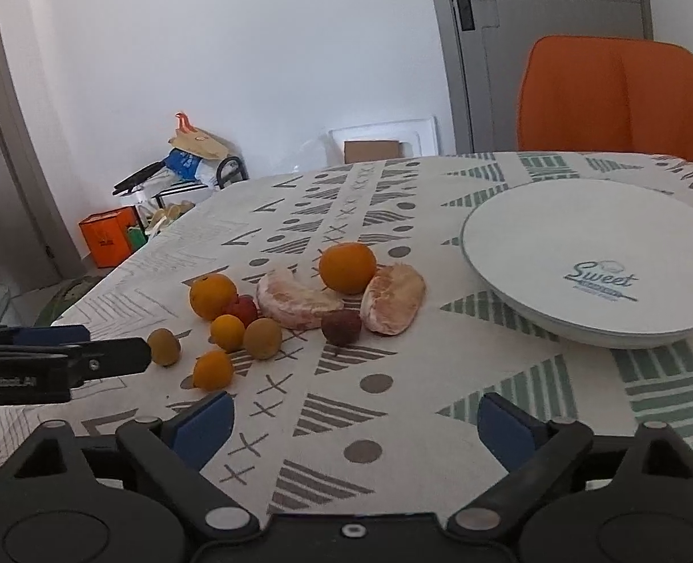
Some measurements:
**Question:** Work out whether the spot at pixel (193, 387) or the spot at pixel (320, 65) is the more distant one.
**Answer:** Depth comparison of the spot at pixel (193, 387) and the spot at pixel (320, 65): the farther is the spot at pixel (320, 65).

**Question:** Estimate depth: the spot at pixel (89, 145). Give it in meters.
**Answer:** From the lens, the spot at pixel (89, 145) is about 2.08 m away.

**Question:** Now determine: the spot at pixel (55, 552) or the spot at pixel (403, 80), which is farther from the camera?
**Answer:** Seen from the camera, of the spot at pixel (55, 552) and the spot at pixel (403, 80) the further one is the spot at pixel (403, 80).

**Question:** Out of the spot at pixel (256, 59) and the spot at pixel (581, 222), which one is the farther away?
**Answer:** From the camera's viewpoint, the farther of the spot at pixel (256, 59) and the spot at pixel (581, 222) is the spot at pixel (256, 59).

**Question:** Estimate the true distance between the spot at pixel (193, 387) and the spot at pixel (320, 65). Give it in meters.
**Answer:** The spot at pixel (193, 387) and the spot at pixel (320, 65) are 1.66 m apart.

